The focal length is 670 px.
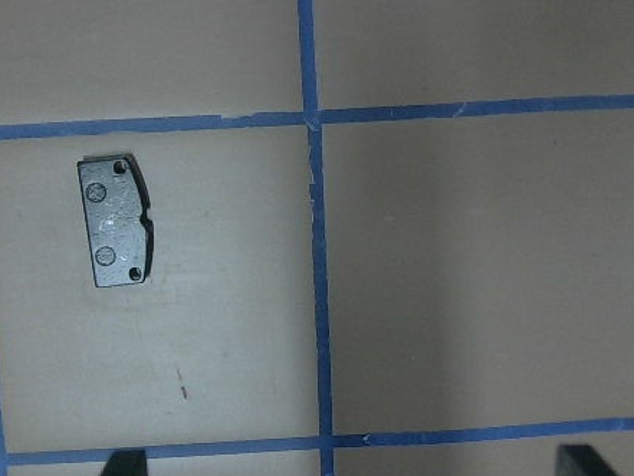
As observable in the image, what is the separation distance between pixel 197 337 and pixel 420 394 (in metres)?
0.169

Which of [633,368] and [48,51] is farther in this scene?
[633,368]

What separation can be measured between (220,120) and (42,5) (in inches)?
5.56

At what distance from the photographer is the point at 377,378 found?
1.621ft

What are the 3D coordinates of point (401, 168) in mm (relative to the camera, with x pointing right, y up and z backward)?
(60, 49, -471)

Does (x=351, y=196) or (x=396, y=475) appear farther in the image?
(x=396, y=475)

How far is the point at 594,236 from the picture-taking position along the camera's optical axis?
0.486 metres

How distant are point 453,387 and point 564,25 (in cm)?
26.9

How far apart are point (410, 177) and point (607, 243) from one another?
15.1 cm

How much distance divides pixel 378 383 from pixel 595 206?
20.1cm

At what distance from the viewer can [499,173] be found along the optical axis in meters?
0.475

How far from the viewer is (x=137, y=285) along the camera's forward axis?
1.551ft

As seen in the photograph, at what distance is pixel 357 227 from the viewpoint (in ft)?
1.560

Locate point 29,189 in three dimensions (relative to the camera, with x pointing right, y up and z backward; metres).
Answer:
(-0.200, 0.034, -0.458)

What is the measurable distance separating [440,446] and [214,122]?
29.0 cm

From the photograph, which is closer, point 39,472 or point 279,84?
point 279,84

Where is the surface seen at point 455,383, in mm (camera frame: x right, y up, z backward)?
(102, -107, -498)

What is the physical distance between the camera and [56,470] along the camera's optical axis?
1.612ft

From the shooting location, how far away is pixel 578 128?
0.474 m

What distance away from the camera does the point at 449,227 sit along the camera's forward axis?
479mm

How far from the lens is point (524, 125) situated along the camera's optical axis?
0.471m
